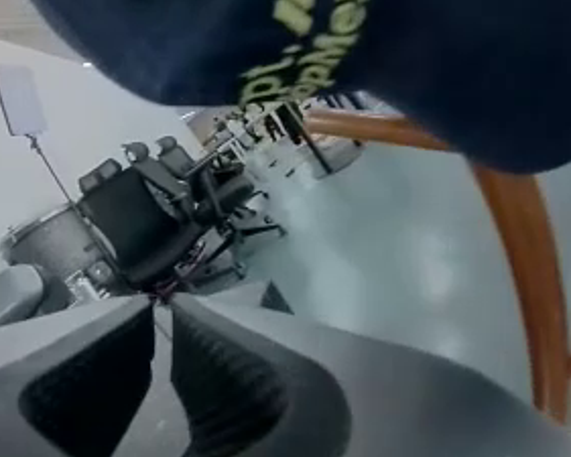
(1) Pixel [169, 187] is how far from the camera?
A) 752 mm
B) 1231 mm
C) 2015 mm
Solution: C
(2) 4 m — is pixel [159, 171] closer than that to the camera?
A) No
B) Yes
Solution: B
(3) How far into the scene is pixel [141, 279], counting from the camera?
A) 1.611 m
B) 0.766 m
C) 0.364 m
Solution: A
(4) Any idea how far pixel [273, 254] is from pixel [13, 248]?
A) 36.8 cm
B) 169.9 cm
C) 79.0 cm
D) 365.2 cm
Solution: B
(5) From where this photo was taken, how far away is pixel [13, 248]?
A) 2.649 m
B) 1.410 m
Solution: B
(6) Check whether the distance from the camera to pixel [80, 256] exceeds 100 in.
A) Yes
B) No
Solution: B
